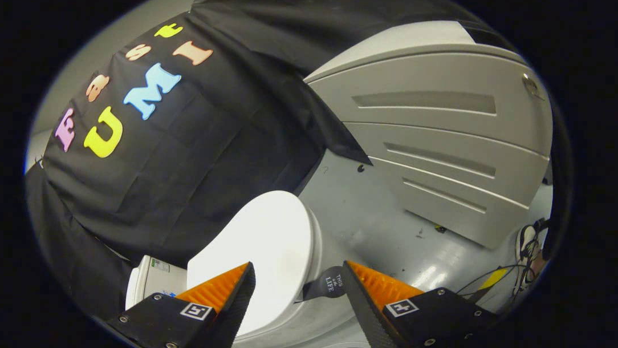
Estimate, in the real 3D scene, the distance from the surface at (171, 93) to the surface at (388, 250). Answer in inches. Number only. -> 53.1
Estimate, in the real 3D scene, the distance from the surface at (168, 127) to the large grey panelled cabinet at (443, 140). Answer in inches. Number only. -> 45.6
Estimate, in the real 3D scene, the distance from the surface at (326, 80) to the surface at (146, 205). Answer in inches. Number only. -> 44.8
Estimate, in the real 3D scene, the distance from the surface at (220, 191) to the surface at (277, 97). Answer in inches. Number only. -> 28.7
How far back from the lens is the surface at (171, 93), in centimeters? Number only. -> 77.5
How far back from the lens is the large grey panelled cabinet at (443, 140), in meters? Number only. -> 0.192
